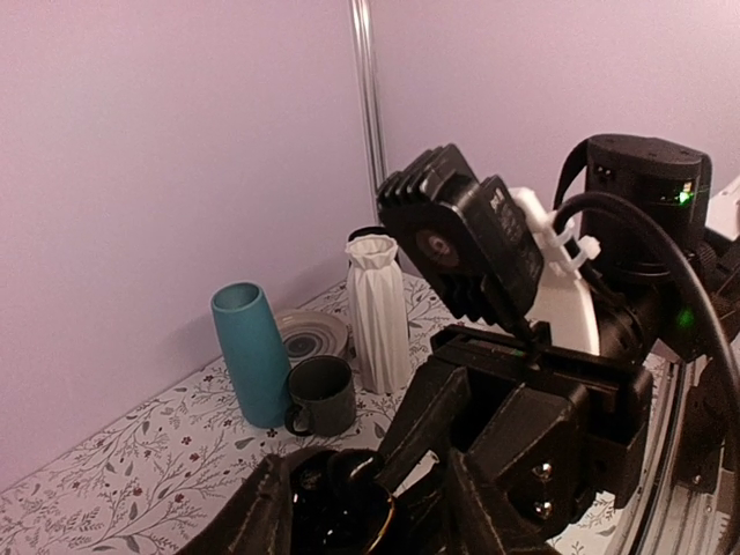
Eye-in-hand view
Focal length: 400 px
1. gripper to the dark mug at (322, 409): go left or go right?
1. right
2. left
2.
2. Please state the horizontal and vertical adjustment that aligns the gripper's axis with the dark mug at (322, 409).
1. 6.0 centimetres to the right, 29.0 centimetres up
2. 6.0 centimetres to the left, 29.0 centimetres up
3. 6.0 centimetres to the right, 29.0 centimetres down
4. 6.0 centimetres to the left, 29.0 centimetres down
4.
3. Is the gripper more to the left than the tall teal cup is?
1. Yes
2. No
2.
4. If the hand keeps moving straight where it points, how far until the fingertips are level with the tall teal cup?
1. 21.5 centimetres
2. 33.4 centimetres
2.
